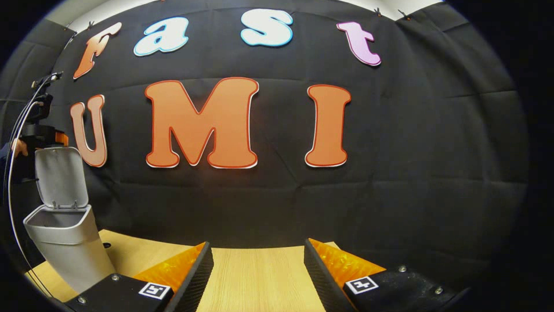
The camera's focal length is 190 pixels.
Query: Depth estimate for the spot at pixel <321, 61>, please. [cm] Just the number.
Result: 54.5
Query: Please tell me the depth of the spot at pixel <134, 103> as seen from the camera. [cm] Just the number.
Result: 44.7
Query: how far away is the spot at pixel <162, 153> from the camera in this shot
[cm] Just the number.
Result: 48.0
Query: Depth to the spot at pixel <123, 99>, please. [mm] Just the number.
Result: 437
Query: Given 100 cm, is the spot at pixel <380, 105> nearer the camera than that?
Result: yes
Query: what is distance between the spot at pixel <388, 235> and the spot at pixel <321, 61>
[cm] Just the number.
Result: 85.5
